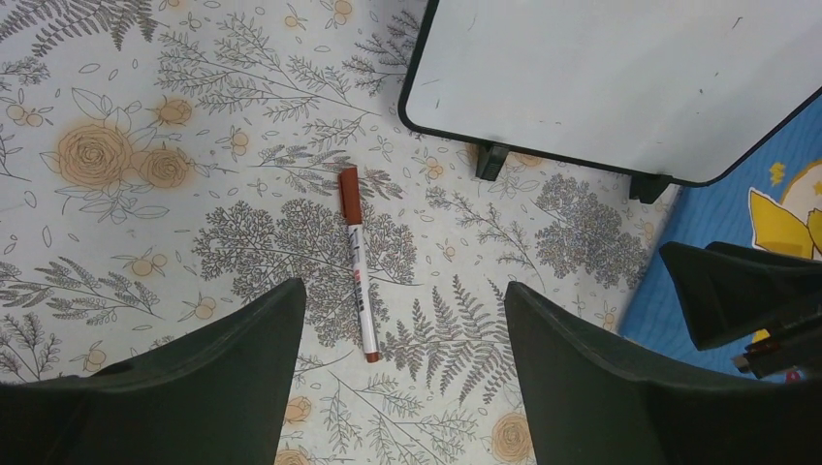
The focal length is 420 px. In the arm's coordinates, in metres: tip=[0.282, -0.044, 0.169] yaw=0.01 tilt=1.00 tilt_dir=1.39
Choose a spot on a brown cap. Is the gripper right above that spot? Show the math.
Brown cap: pixel (349, 181)
Spot straight below the gripper: (345, 284)
Error right in the picture ≈ -0.001 m
Error up in the picture ≈ 0.074 m
Picture right, in the arm's axes = (cos(yaw), sin(yaw)) = (cos(0.01), sin(0.01)) = (1.000, 0.010)
Picture up, in the arm's axes = (-sin(yaw), cos(yaw)) = (-0.010, 1.000)
Move = error right × picture right + error up × picture up = -0.001 × (1.000, 0.010) + 0.074 × (-0.010, 1.000) = (-0.002, 0.074) m
Target = tip + move = (0.282, -0.044) + (-0.002, 0.074) = (0.280, 0.030) m
Length of the move = √((-0.002)² + 0.074²) = 0.074 m
Lined up (within 0.02 m)? 0.074 ≥ 0.02, so no
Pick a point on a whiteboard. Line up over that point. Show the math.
Whiteboard: pixel (646, 86)
Spot straight below the gripper: (345, 284)
Error right in the picture ≈ 0.192 m
Error up in the picture ≈ 0.138 m
Picture right, in the arm's axes = (cos(yaw), sin(yaw)) = (cos(0.01), sin(0.01)) = (1.000, 0.010)
Picture up, in the arm's axes = (-sin(yaw), cos(yaw)) = (-0.010, 1.000)
Move = error right × picture right + error up × picture up = 0.192 × (1.000, 0.010) + 0.138 × (-0.010, 1.000) = (0.191, 0.140) m
Target = tip + move = (0.282, -0.044) + (0.191, 0.140) = (0.473, 0.096) m
Length of the move = √(0.191² + 0.140²) = 0.237 m
Lined up before moving (within 0.02 m)? 0.237 ≥ 0.02, so no
